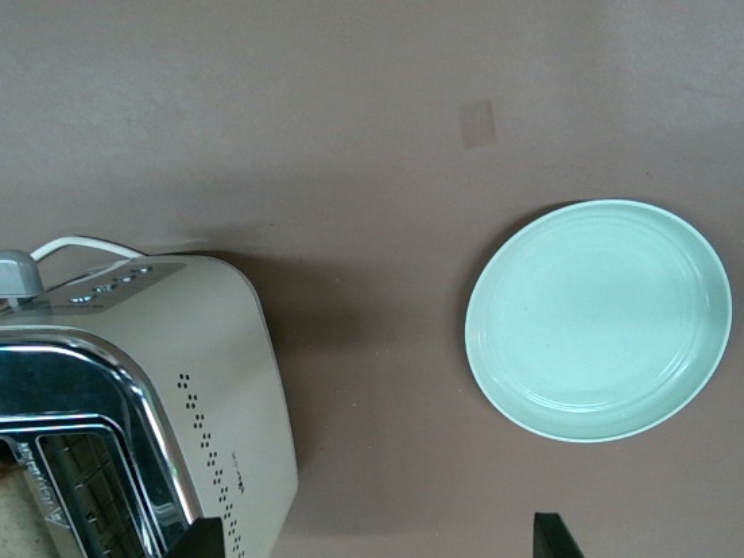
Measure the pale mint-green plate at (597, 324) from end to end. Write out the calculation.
Real size ≈ 19.8 cm
Edge pixels: (477, 382), (718, 261)
Size in pixels = sqrt((718 - 477)^2 + (382 - 261)^2) = 270 px
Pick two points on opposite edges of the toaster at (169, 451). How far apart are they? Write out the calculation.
Real size ≈ 18.2 cm
Edge pixels: (32, 487), (287, 421)
Size in pixels = sqrt((287 - 32)^2 + (487 - 421)^2) = 263 px
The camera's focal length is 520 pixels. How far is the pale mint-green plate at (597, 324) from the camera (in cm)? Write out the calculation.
Depth = focal length * real size / size in pixels = 520 * 19.8 / 270 = 38.1 cm
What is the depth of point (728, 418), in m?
0.445
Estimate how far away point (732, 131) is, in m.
0.361
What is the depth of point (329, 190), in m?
0.392
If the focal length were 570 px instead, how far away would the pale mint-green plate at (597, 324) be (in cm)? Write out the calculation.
Depth = focal length * real size / size in pixels = 570 * 19.8 / 270 = 41.8 cm
